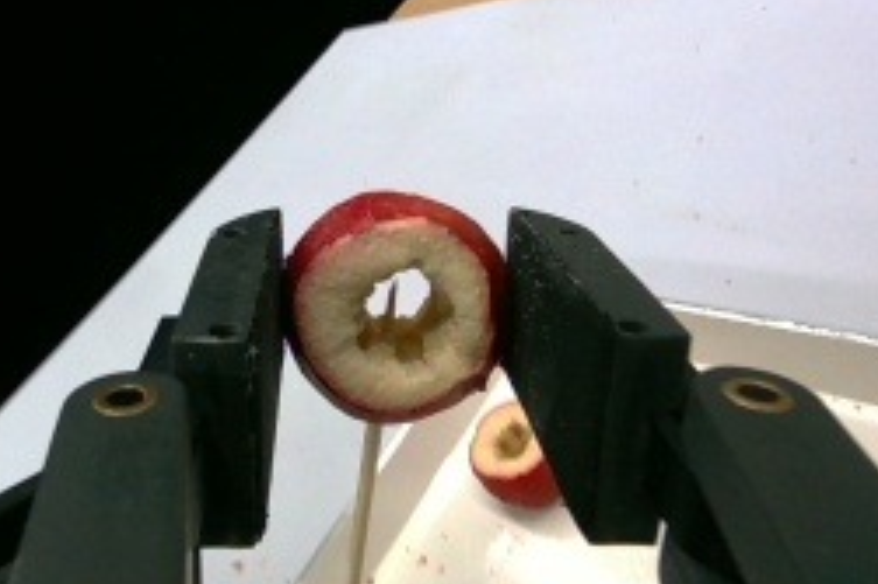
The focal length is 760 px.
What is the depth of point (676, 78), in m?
0.321
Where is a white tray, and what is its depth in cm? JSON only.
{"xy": [473, 564], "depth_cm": 21.5}
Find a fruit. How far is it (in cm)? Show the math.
Location: (390, 365)
Edges: (395, 194), (395, 421)
Size in the image = 421 - 194 = 227 px
Physical size ≈ 2.5 cm
Distance from the camera = focal length × physical size / size in the image = 760 × 2.5 / 227 = 8.4 cm
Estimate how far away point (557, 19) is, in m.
0.422
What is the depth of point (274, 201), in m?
0.481
